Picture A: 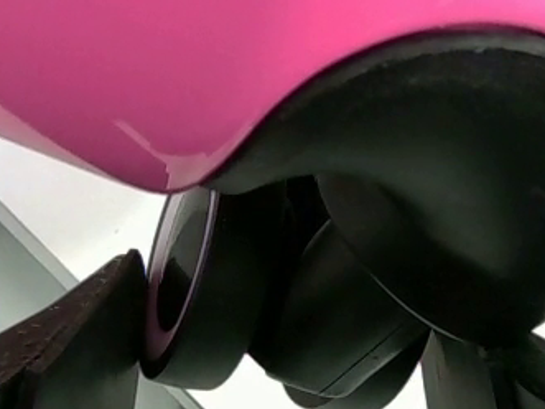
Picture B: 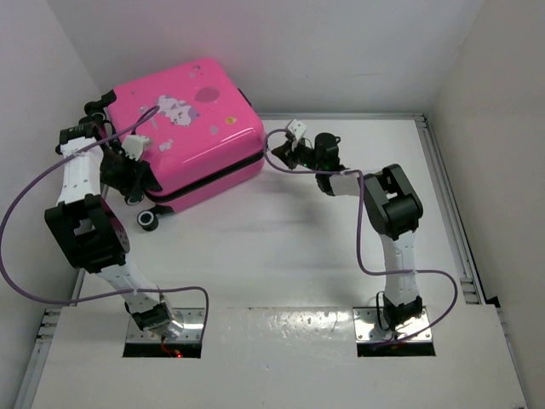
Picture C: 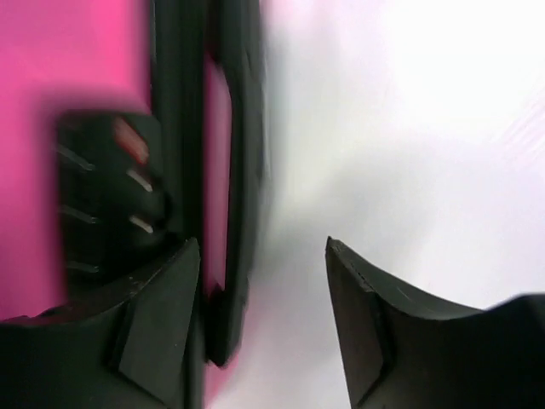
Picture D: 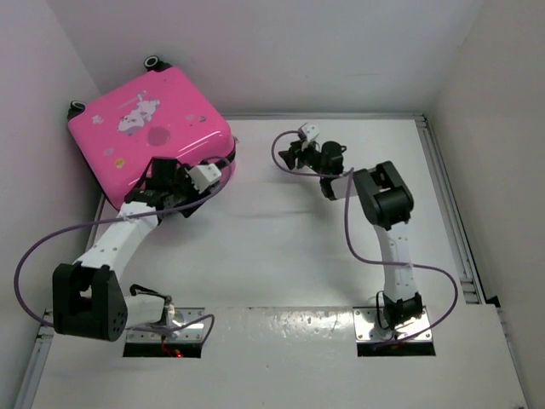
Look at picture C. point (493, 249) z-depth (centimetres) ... 22
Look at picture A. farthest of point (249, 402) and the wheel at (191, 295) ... point (249, 402)
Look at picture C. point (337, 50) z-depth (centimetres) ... 23
